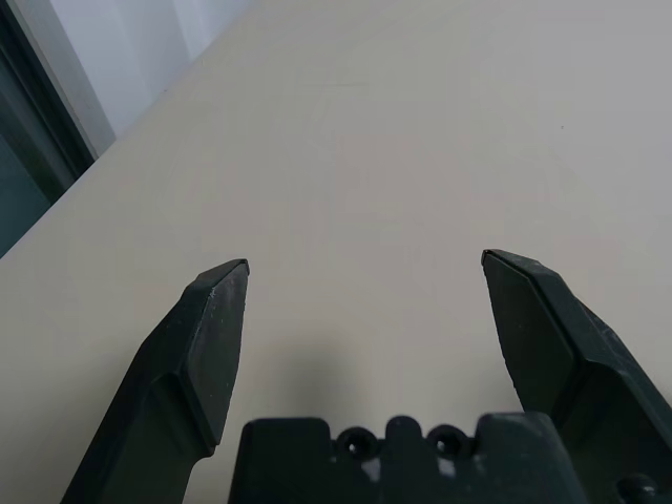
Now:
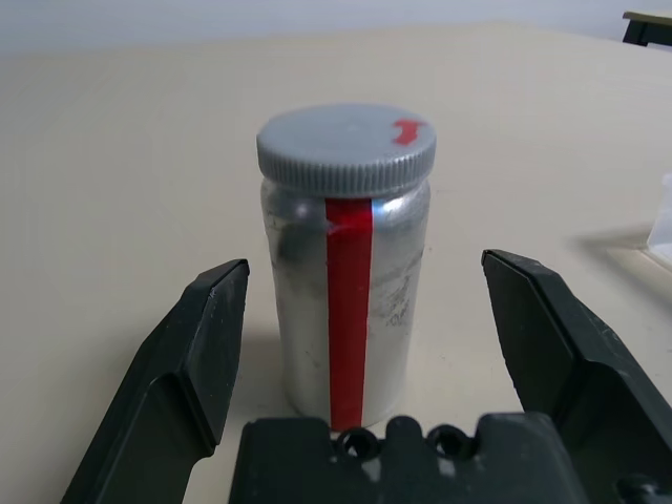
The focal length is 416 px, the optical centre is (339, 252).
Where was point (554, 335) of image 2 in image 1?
on the gripper
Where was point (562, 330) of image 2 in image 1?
on the gripper
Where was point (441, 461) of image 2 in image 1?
on the gripper
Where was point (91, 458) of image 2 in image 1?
on the gripper
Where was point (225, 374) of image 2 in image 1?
on the gripper
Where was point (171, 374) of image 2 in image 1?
on the gripper
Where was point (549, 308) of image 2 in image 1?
on the gripper
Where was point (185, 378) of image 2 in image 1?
on the gripper
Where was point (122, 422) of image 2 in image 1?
on the gripper
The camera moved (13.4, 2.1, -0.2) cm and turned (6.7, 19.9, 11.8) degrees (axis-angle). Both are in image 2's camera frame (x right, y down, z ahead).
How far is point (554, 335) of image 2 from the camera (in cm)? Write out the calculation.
In image 1: it moves with the camera, so can't triangulate
Estimated depth ≈ 8.5 cm
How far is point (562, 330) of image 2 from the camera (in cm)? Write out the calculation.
In image 1: it moves with the camera, so can't triangulate
Estimated depth ≈ 8.4 cm
